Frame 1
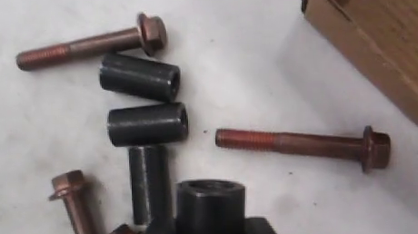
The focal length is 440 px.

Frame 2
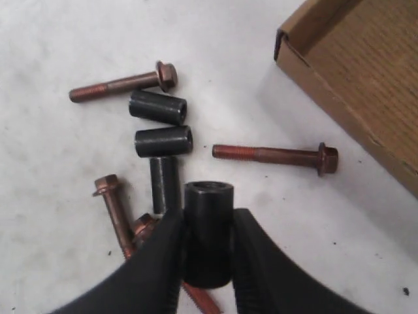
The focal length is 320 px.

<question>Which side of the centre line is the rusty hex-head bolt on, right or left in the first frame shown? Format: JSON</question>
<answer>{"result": "left"}</answer>
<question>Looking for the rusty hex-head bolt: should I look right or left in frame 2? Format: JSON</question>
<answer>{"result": "left"}</answer>
